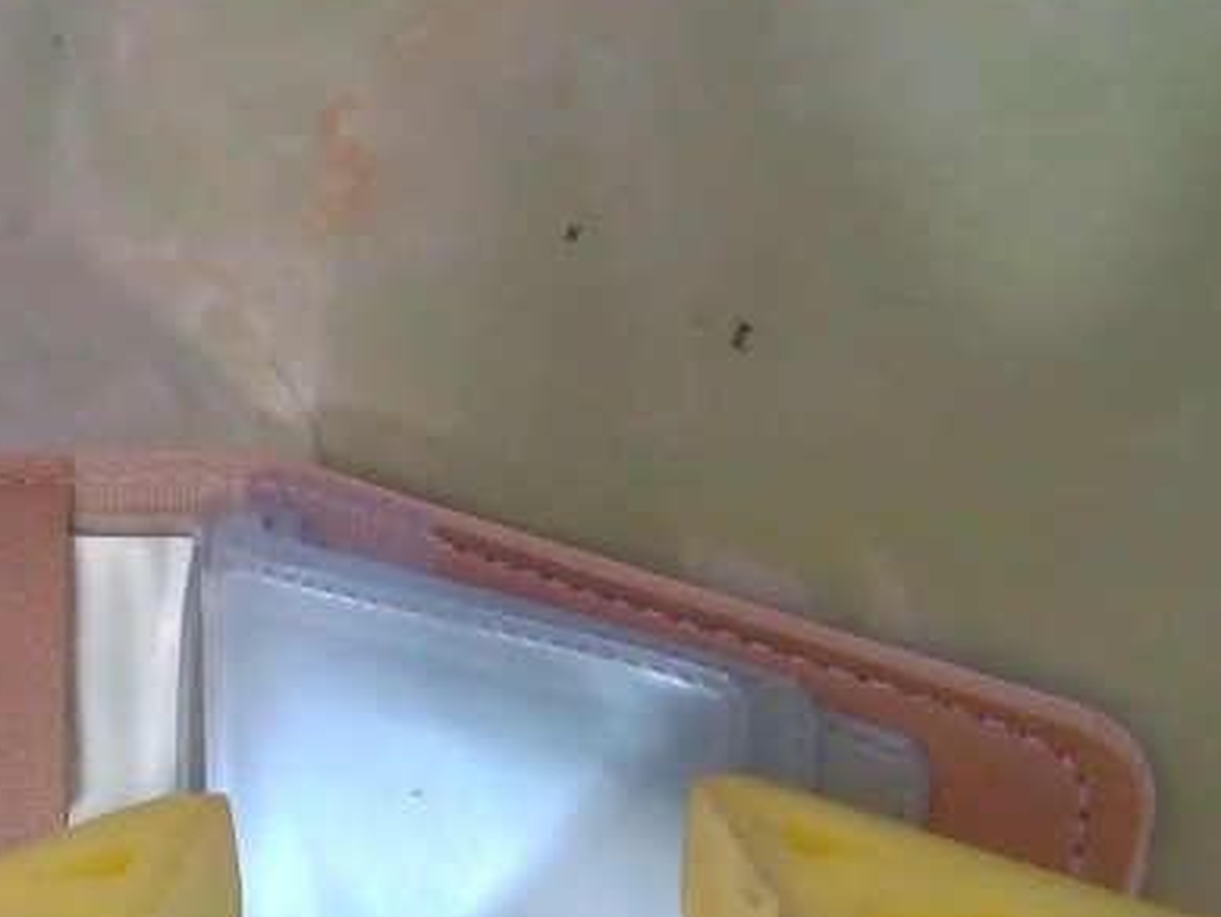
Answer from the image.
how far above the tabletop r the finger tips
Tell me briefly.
The drop is 2.0 centimeters.
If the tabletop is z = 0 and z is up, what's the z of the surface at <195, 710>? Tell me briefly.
Its height is 1.6 centimeters.
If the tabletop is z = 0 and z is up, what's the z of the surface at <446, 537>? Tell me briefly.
Its height is 0.0 centimeters.
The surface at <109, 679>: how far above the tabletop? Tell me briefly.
It's 1.7 centimeters up.
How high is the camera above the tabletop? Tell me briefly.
The camera is at 8.8 centimeters.
